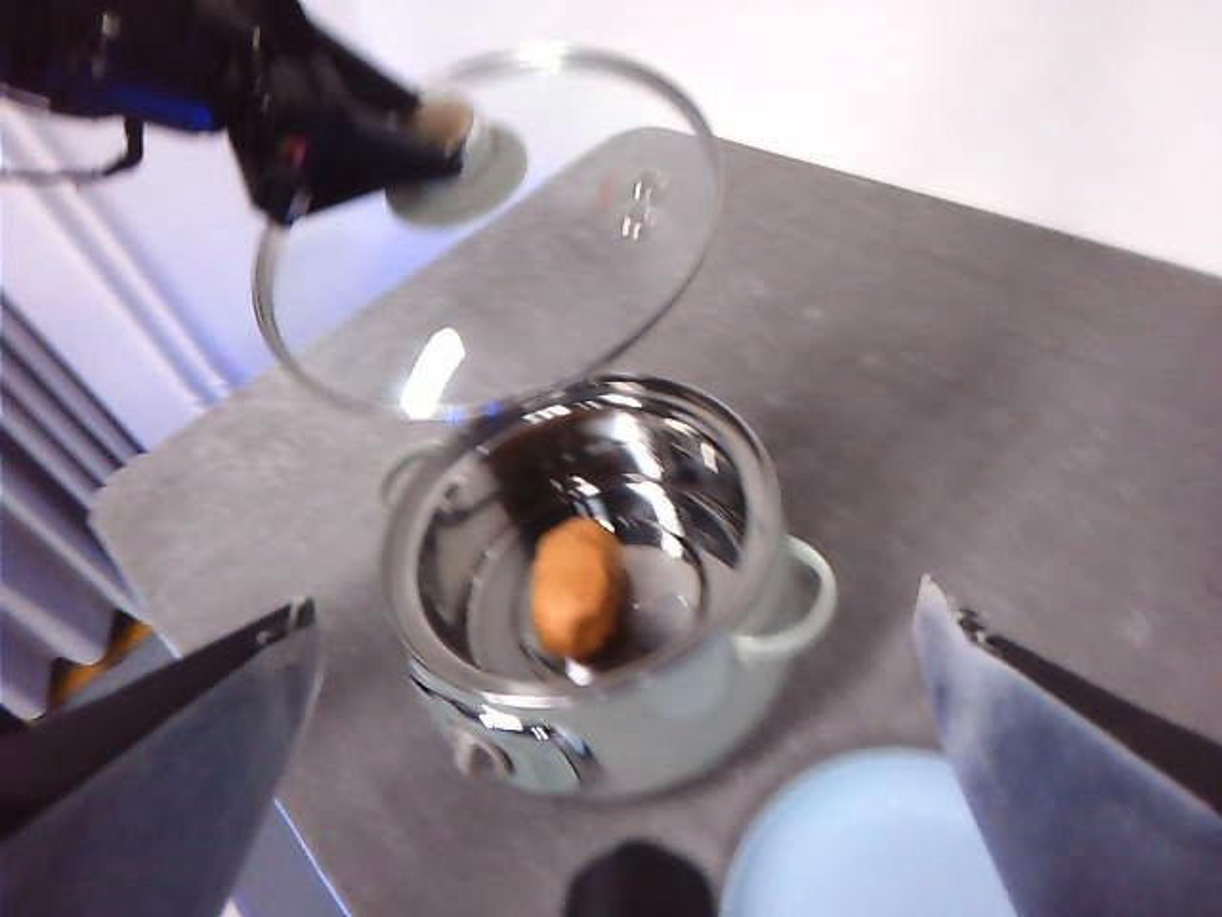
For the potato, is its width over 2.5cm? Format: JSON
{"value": true}
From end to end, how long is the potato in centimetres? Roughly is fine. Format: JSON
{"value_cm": 9}
